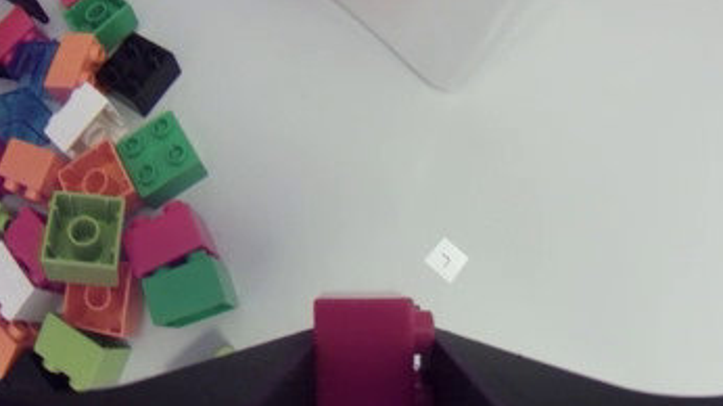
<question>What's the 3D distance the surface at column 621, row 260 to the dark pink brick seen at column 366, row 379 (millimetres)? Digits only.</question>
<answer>195</answer>
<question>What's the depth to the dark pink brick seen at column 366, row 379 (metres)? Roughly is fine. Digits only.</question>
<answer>0.09</answer>
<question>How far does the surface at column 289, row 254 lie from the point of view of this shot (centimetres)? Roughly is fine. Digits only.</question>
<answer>21</answer>
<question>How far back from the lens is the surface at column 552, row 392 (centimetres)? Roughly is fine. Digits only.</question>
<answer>6</answer>
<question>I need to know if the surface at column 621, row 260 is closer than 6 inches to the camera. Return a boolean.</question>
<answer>false</answer>
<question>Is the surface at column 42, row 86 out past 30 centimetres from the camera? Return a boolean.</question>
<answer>false</answer>
